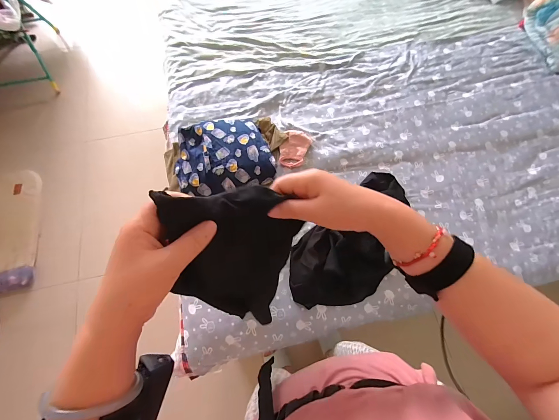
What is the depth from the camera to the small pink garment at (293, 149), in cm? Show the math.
Edge pixels: (301, 131), (286, 167)
Real size across the view ≈ 13.6 cm
Size in the image = √((301 − 286)² + (167 − 131)²) = 39 px
Focal length ≈ 270 px
Depth = focal length × real size / size in the image = 270 × 13.6 / 39 = 94.2 cm
